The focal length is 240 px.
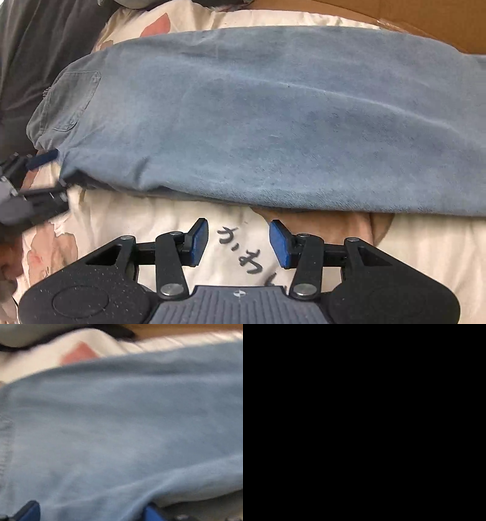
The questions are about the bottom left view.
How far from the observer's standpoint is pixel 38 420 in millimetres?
259

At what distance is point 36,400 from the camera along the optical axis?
276mm

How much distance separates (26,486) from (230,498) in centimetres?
18.7

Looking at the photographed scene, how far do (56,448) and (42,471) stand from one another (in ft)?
0.094

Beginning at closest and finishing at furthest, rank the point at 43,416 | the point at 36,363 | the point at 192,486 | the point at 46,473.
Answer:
the point at 192,486
the point at 46,473
the point at 43,416
the point at 36,363

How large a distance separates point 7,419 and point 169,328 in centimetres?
42.5

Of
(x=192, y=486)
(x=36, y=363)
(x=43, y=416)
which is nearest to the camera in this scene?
(x=192, y=486)

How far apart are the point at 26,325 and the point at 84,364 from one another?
15.1 cm

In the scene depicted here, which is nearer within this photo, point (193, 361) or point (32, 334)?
point (193, 361)

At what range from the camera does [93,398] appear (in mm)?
263

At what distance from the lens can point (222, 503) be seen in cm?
17.4

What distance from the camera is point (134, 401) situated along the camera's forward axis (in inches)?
9.90

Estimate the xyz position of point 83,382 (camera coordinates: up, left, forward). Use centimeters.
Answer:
(4.9, 4.6, 28.0)

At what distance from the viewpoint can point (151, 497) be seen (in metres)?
0.141

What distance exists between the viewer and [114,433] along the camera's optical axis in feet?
0.766

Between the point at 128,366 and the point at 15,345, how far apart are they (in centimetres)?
21.9

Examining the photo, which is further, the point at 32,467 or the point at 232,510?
the point at 32,467

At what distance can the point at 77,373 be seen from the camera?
287 millimetres

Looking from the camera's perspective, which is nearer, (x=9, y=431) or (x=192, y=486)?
(x=192, y=486)

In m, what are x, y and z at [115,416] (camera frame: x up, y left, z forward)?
(0.006, 0.007, 0.246)

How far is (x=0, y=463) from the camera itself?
224 millimetres

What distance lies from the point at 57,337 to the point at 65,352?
0.248 feet

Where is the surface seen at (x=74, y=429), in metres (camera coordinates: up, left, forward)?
(-0.007, 0.050, 0.245)
